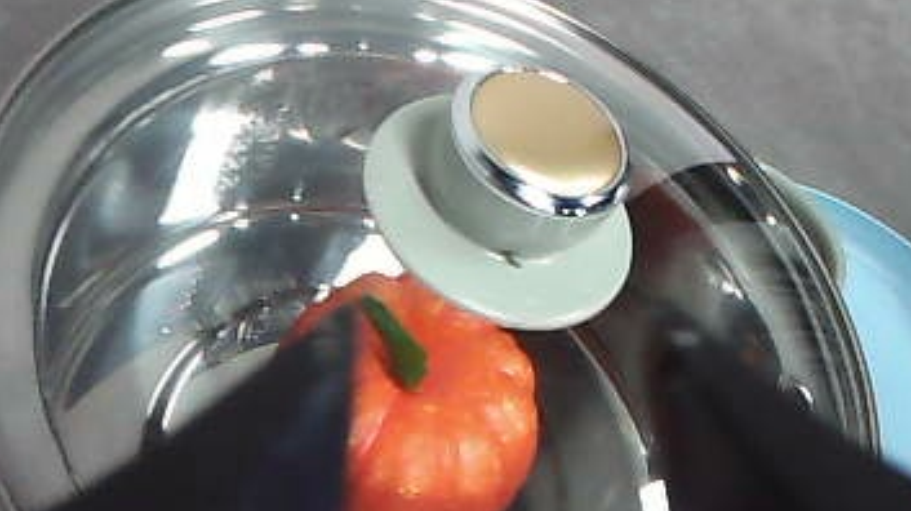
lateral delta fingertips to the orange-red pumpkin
left by 0.019 m
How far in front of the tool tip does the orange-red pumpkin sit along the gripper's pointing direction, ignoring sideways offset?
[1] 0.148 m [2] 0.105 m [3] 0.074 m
[1]
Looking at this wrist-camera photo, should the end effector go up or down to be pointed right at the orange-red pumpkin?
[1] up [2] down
[2]
